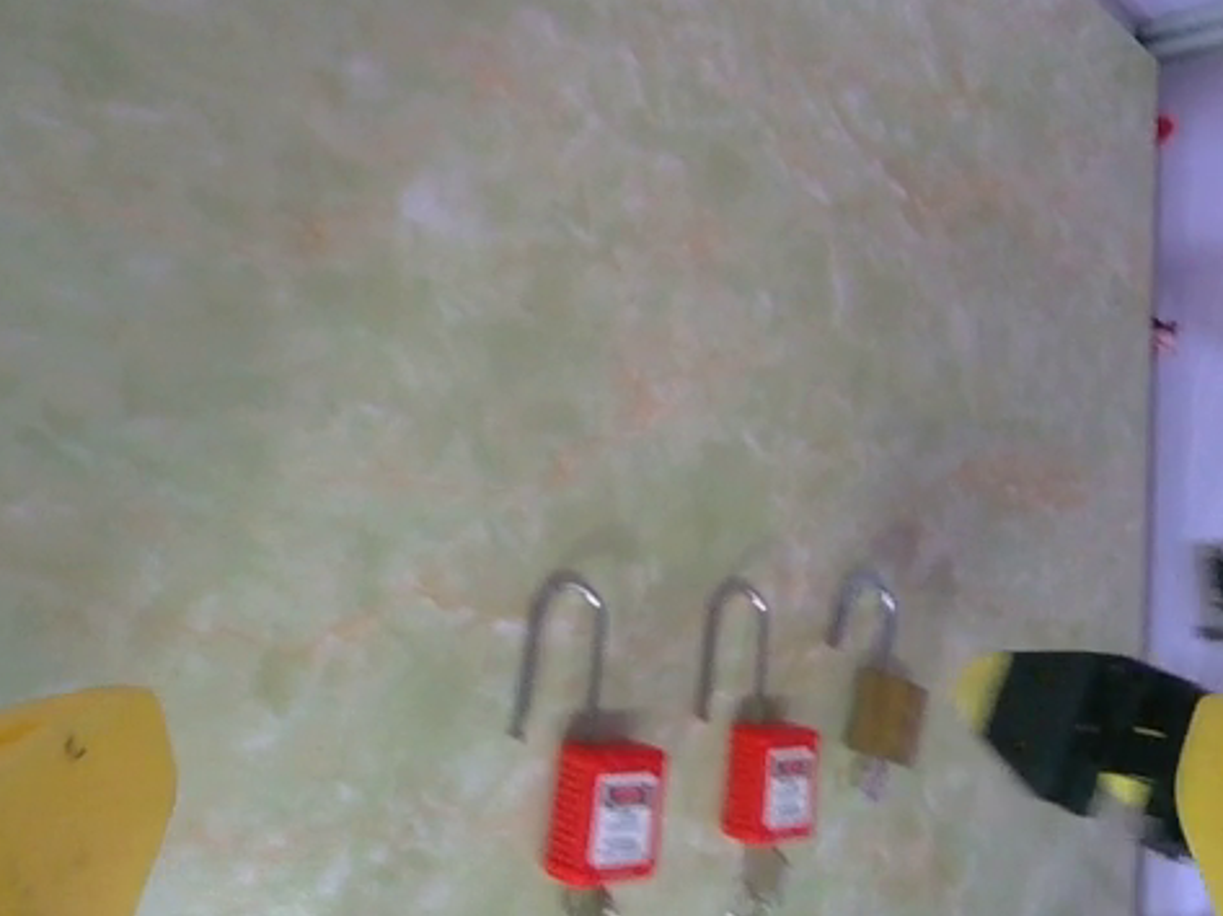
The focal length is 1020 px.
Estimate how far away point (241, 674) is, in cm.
29.4
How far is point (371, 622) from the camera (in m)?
0.323
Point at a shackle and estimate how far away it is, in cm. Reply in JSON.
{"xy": [562, 580], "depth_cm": 37.6}
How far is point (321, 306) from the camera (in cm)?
31.6
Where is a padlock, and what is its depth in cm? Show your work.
Position in the image: (769, 808)
Endpoints: (726, 757), (819, 743)
Span in the image = sqrt((819 - 726)^2 + (757 - 743)^2) = 94 px
Physical span ≈ 4.2 cm
Distance from the camera = focal length * physical span / span in the image = 1020 * 4.2 / 94 = 45.6 cm
